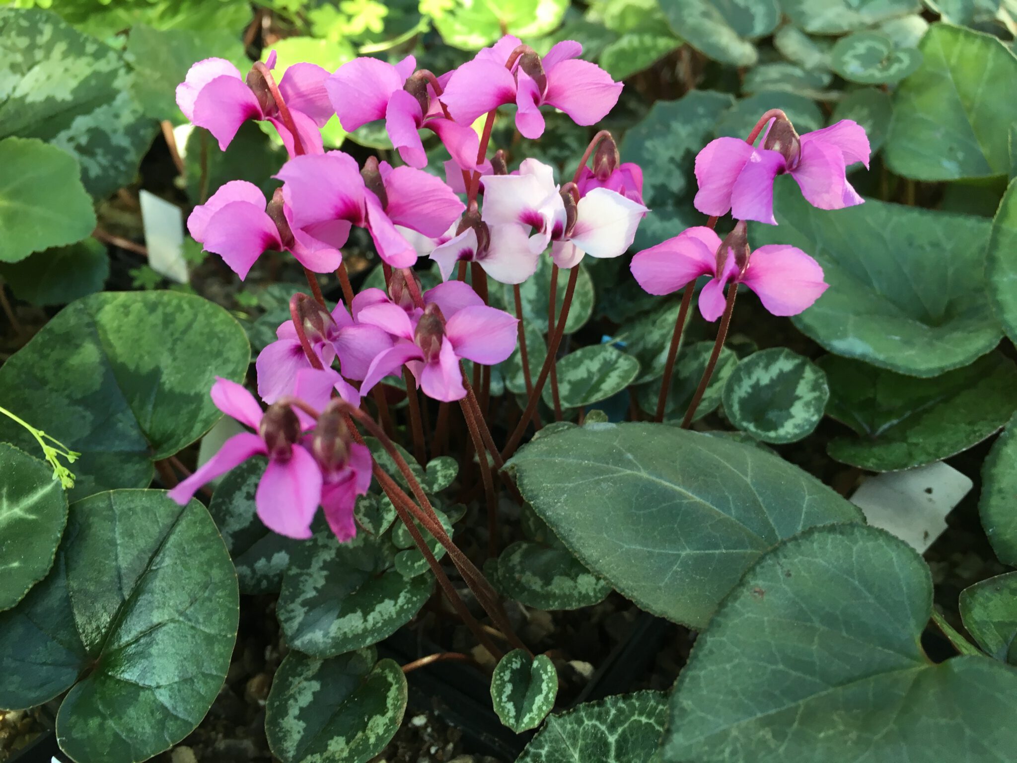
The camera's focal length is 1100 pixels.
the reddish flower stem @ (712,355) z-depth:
17.7 centimetres.
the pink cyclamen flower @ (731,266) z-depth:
14.8 centimetres.
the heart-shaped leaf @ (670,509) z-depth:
16.2 centimetres.
